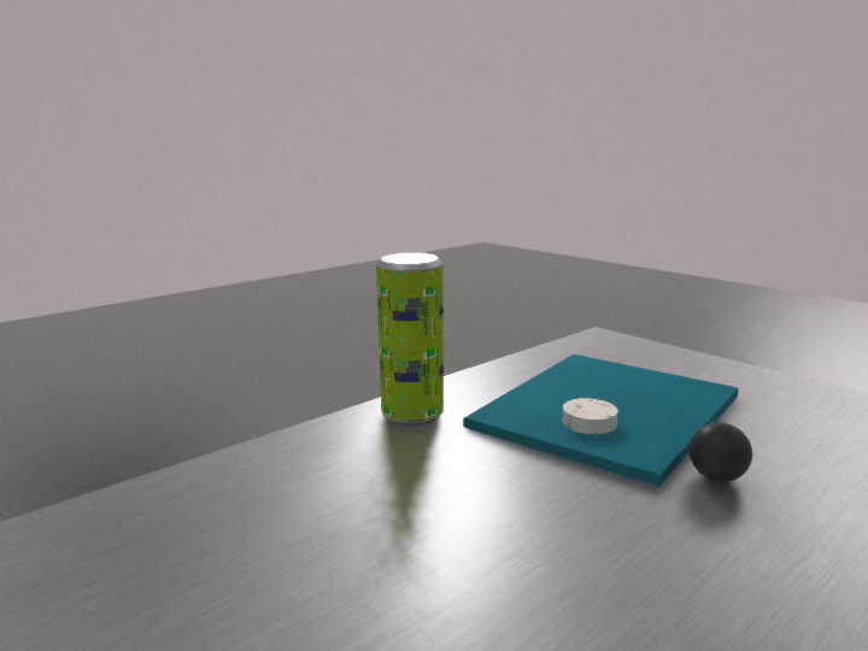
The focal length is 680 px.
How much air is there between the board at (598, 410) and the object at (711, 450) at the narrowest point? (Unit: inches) 0.4 in
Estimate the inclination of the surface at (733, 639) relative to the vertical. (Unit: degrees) 90°
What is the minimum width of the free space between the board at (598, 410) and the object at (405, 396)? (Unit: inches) 0.9 in
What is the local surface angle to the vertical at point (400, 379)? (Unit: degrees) 0°
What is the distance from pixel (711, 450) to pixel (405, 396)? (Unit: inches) 9.0 in
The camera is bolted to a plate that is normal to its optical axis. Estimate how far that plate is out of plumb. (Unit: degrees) 16°
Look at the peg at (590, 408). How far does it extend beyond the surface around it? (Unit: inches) 0.5 in
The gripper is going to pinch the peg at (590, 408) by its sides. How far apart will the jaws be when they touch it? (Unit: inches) 1.6 in
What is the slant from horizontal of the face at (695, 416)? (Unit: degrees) 0°
